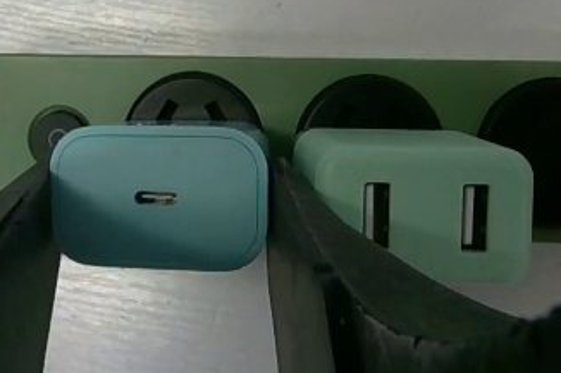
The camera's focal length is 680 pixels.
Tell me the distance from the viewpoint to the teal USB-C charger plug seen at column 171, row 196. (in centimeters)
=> 13.2
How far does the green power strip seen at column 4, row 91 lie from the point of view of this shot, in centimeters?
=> 16.8
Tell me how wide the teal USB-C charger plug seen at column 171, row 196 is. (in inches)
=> 1.1
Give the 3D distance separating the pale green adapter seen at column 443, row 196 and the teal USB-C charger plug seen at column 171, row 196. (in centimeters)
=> 5.2
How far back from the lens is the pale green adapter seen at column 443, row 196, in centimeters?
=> 12.7
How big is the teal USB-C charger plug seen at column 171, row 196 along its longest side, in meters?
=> 0.042
